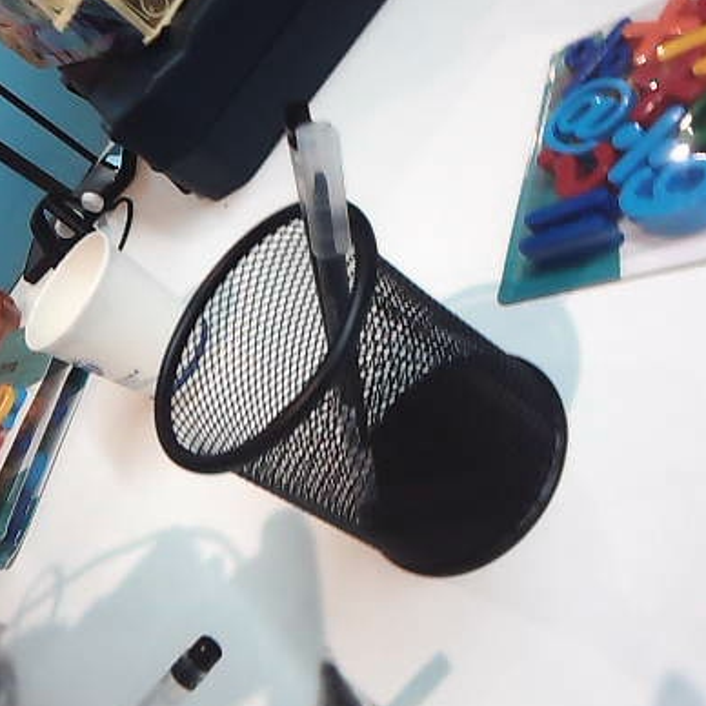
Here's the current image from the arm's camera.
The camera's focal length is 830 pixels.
- If I push the cup from its left side, will it move away from the centre or toward the centre of the photo? Return JSON.
- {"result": "toward the centre"}
- If the goal is to get the cup farther from the photo's vertical midline, should I tap its right or left side? Return JSON.
- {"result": "right"}
